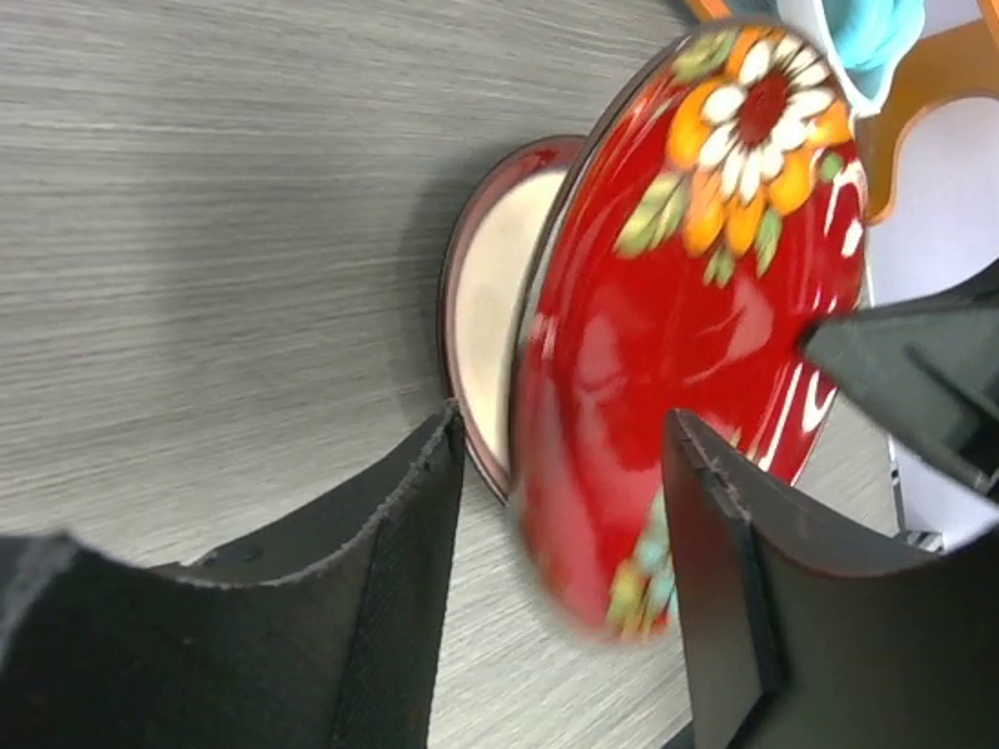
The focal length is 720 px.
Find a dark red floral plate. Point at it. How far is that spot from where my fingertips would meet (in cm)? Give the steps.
Where the fingertips would meet: at (568, 423), depth ≈ 14.9 cm
Dark red floral plate: at (702, 235), depth ≈ 18.2 cm
Ahead = object depth - fingertip depth = 18.2 - 14.9 = 3.3 cm
Right of the fingertips ≈ 3.3 cm
Down from the fingertips ≈ -4.3 cm
Total distance = √(ahead² + right² + down²) = √(3.3² + 3.3² + (-4.3)²) = 6.3 cm
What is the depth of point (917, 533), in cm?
70.0
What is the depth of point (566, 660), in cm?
35.0
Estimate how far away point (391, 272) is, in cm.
29.7
